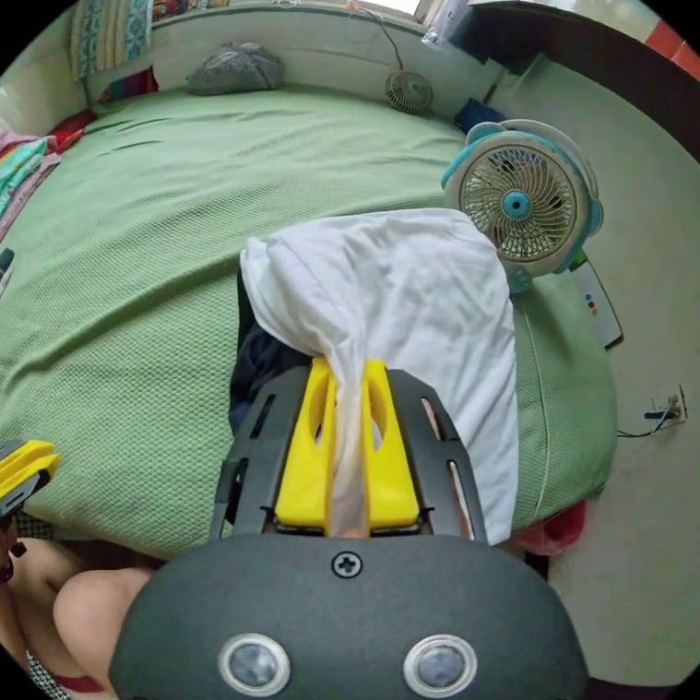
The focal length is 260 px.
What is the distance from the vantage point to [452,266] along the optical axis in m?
0.260

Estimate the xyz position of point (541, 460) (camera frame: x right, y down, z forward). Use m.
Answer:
(0.336, 0.187, 0.351)

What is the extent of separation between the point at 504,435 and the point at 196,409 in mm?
357

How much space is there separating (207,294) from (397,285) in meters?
0.264

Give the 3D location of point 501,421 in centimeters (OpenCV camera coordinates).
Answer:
(16.2, 7.4, 24.3)

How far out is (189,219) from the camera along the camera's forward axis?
38.0 centimetres

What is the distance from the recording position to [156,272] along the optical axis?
33.0 cm

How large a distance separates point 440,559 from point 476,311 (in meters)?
0.256

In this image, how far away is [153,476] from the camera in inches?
9.22

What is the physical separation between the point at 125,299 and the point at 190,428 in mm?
222

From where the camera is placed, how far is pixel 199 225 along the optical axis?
0.383m

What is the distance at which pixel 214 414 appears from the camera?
0.922 feet

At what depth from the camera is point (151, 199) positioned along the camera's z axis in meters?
0.383

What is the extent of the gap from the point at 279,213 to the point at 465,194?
34.7 cm

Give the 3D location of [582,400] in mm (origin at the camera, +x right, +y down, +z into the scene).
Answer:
(511, 102, 424)

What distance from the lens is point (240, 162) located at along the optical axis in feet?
1.577

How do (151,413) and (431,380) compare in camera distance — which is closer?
(431,380)

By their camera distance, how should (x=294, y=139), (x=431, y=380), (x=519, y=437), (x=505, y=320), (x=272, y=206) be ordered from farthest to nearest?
(x=294, y=139) > (x=272, y=206) > (x=519, y=437) > (x=505, y=320) > (x=431, y=380)

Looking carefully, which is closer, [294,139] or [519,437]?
[519,437]

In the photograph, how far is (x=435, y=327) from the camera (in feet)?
0.787

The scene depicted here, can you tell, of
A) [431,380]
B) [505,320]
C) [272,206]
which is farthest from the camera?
[272,206]

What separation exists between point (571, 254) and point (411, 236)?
13.98 inches
